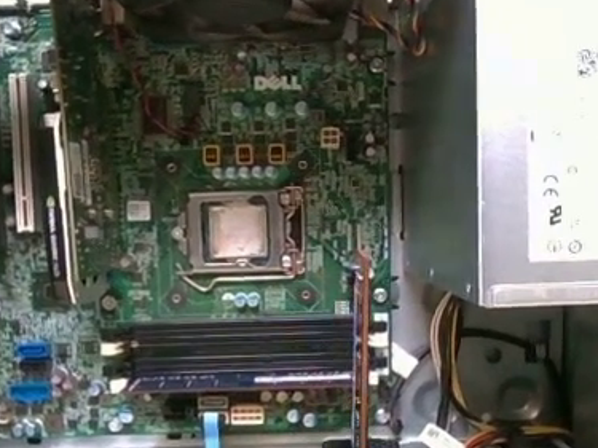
Q1. How wide is the processor socket located at (241,231) from the gripper's point of view? No need to be exact.
A1. 5 cm

Q2. Taking depth into account, what's the distance between the processor socket located at (241,231) and the motherboard located at (174,203)? No need to be exact.
A2. 4 cm

Q3. Please, the length of the processor socket located at (241,231)? No need to be exact.
A3. 7 cm

